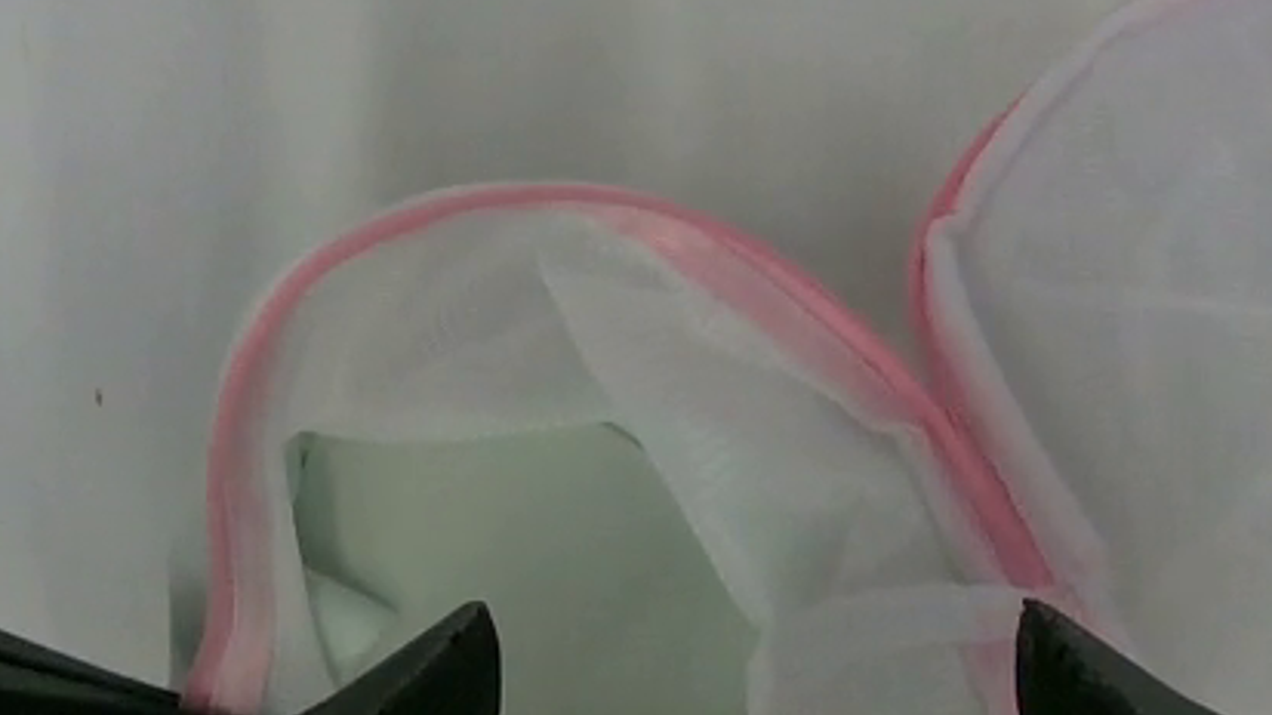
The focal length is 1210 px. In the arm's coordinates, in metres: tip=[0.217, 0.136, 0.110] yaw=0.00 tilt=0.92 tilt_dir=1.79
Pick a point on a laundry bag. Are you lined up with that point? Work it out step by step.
Laundry bag: at (565, 408)
Spot straight below the gripper: (840, 592)
Offset right in the image: about -0.054 m
Offset up in the image: about 0.032 m
Image right, in the arm's axes = (cos(yaw), sin(yaw)) = (cos(0.00), sin(0.00)) = (1.000, 0.000)
Image up, in the arm's axes = (-sin(yaw), cos(yaw)) = (0.000, 1.000)
Move = offset right * image right + offset up * image up = -0.054 * (1.000, 0.000) + 0.032 * (0.000, 1.000) = (-0.054, 0.032) m
New position = tip + move = (0.217, 0.136) + (-0.054, 0.032) = (0.163, 0.168) m
Length of the move = sqrt((-0.054)^2 + 0.032^2) = 0.063 m
Lined up (within 0.02 m)? 0.063 >= 0.02, so no
